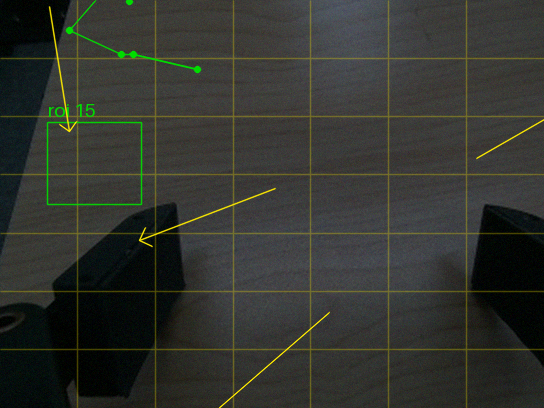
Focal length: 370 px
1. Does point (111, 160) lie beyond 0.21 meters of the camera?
No
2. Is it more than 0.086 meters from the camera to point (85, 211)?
Yes
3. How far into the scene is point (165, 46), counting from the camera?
Looks like 0.146 meters.
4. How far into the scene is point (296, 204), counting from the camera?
It's about 0.112 meters away.
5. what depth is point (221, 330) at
It's 0.096 meters away.
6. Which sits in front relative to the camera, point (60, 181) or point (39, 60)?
Point (60, 181) is nearer.
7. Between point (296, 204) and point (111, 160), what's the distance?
It comes to 0.062 meters.
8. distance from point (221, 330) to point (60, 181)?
I get 0.070 meters.
